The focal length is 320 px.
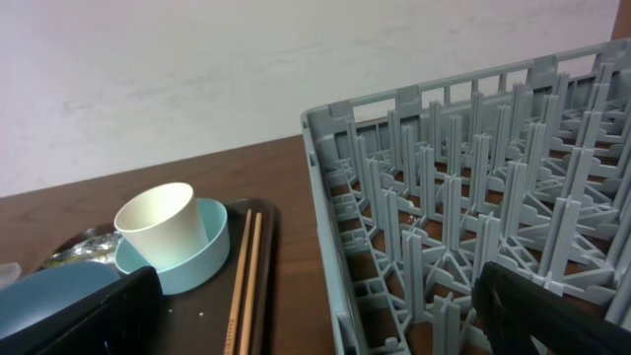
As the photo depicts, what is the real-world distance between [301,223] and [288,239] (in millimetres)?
29

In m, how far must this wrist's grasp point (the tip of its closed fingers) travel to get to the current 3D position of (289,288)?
0.228

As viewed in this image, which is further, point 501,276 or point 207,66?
point 207,66

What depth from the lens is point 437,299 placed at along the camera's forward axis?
24.5cm

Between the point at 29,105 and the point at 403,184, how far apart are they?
665mm

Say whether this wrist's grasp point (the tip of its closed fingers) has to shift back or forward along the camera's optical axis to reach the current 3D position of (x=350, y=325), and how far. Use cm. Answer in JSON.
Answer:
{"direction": "forward", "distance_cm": 6.7}

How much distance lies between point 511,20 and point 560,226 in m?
0.471

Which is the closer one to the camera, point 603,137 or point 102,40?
point 603,137

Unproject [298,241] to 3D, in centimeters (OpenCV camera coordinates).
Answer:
(-1.6, 7.4, 36.5)

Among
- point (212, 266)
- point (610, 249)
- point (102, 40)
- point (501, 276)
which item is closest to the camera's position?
point (501, 276)

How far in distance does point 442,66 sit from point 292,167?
1.076ft

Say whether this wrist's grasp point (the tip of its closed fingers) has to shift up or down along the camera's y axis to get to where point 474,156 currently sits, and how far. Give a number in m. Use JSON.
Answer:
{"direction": "up", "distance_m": 0.054}

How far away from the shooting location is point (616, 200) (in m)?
0.292

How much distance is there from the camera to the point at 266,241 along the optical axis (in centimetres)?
36.8

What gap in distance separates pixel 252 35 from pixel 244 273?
0.395 metres

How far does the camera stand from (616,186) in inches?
12.62

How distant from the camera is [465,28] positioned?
0.544m

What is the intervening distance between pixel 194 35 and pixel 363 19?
28.2 cm

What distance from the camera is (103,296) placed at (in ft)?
0.246

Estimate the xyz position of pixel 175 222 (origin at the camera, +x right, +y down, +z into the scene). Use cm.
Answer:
(-12.8, 4.3, 29.6)

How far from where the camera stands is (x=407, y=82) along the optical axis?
585 millimetres

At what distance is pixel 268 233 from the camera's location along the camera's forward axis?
37.6 cm

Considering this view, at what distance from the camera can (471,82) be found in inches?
17.19

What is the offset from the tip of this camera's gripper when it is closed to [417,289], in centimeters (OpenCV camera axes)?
(7.8, 4.9, 14.1)

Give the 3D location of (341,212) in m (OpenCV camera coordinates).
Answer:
(0.034, 0.042, 0.372)

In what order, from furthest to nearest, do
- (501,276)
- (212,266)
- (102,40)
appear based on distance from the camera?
(102,40) → (212,266) → (501,276)

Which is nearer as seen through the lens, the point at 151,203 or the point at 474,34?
the point at 151,203
